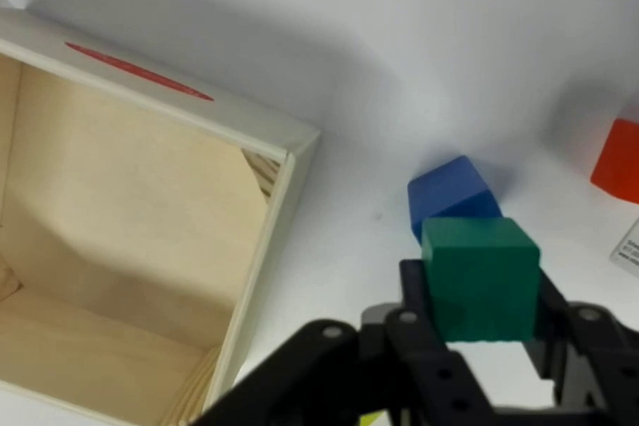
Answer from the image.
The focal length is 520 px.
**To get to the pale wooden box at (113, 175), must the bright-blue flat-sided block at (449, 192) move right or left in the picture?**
left

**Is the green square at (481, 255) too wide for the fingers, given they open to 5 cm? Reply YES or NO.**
NO

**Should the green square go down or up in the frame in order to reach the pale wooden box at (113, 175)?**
up

